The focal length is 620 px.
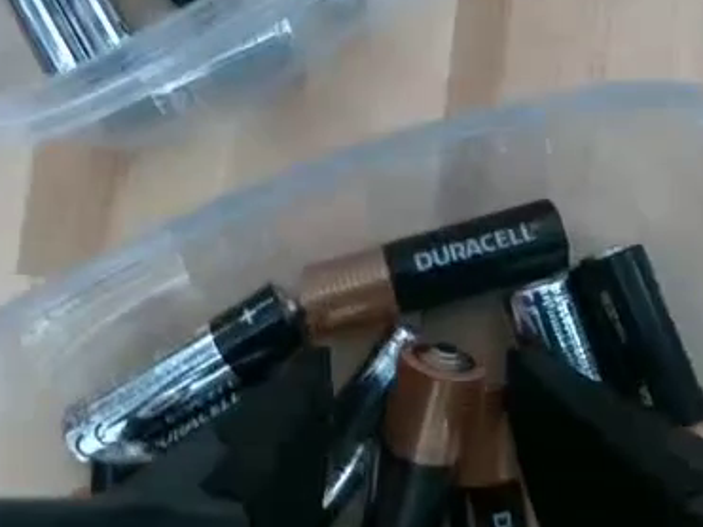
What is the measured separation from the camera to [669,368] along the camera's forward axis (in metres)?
0.113

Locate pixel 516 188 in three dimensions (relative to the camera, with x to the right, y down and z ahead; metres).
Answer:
(0.037, -0.017, 0.137)

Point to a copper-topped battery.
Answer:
(450, 423)

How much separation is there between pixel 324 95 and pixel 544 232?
65mm

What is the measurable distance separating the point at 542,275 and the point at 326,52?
0.076m

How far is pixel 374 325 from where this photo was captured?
0.122 metres

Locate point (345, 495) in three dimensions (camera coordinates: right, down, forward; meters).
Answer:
(-0.001, 0.043, 0.114)

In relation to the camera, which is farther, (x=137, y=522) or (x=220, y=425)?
(x=220, y=425)

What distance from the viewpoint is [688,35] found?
0.142 metres

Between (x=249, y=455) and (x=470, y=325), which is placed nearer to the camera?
(x=249, y=455)

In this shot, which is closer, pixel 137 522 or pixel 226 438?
pixel 137 522

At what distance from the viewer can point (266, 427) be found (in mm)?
74

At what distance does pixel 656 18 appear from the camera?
0.144 m

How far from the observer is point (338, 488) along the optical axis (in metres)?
0.112

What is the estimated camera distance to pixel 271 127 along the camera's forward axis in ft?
0.498

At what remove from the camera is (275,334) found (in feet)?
0.398
